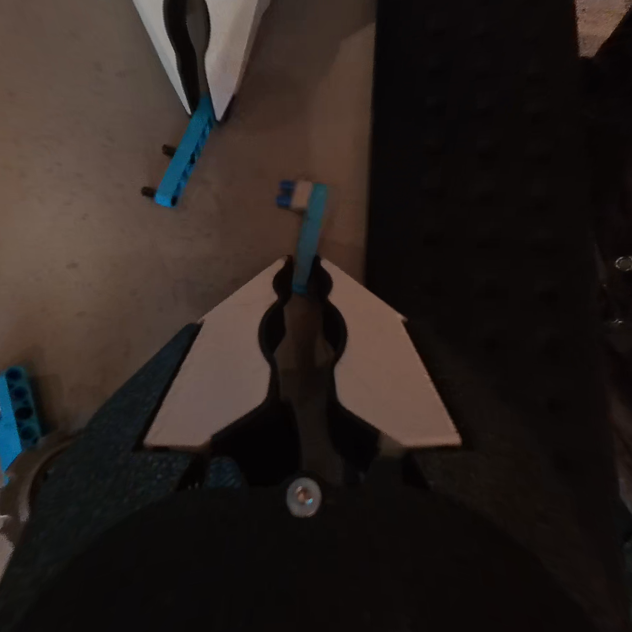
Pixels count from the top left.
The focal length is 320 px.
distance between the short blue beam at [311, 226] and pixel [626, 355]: 222 mm
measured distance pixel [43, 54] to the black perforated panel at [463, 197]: 235 mm
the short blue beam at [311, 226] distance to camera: 152 mm
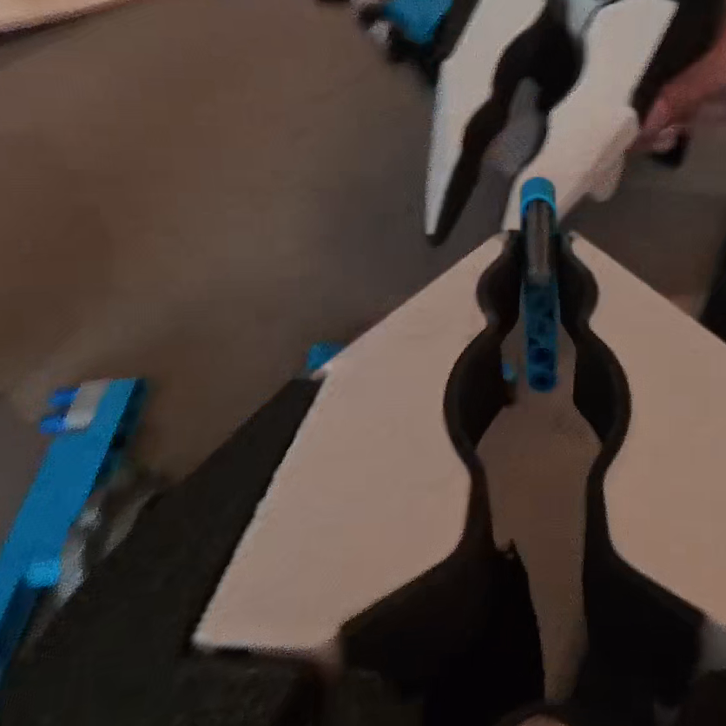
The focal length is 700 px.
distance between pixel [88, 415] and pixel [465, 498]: 157 mm
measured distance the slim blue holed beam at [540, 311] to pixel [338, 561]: 78 mm
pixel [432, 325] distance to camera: 105 mm
